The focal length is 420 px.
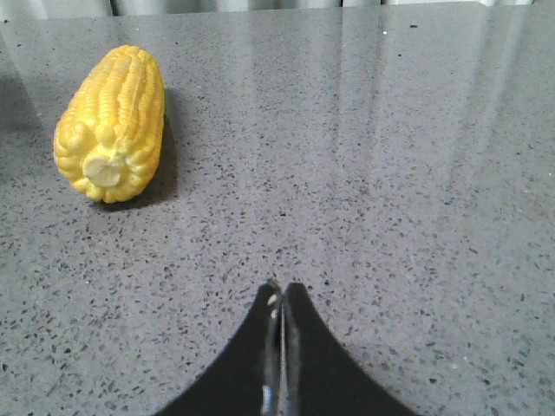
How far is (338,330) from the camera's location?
0.160m

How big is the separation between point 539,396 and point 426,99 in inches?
9.38

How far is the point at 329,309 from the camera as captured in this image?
0.551 feet

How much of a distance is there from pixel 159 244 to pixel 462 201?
0.510 ft

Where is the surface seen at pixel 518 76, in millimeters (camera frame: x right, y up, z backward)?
(200, 103, -361)

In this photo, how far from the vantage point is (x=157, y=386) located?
0.472 ft

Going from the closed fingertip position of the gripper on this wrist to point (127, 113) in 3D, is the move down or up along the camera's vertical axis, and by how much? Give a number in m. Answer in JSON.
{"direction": "up", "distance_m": 0.074}

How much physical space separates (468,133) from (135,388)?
247 millimetres

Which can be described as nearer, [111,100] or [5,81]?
[111,100]

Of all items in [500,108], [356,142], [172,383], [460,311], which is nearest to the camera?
[172,383]

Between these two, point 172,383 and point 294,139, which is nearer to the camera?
point 172,383

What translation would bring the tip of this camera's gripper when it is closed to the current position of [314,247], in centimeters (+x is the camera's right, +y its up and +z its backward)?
(1.5, 0.9, -7.9)

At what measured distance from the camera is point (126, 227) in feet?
0.692

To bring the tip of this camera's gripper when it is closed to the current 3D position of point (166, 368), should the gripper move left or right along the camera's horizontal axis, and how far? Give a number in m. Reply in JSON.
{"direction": "left", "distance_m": 0.040}

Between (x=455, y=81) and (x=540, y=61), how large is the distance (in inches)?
3.98

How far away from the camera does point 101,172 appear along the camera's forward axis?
20.2 centimetres

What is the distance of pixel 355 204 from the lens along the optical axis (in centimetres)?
22.2

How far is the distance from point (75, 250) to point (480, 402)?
17.5cm

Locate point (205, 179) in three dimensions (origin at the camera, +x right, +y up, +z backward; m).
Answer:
(-0.044, 0.011, -0.244)

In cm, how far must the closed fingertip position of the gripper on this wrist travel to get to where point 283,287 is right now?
6.0

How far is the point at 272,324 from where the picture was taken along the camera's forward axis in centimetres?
9.1

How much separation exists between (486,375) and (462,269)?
0.163 feet

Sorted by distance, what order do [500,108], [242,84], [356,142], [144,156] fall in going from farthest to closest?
[242,84], [500,108], [356,142], [144,156]

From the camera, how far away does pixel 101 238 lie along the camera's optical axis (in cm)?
20.5

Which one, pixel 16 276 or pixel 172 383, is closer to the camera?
pixel 172 383

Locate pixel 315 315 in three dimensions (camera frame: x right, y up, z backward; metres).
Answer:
(0.008, -0.026, -0.095)

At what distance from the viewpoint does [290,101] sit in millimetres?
330
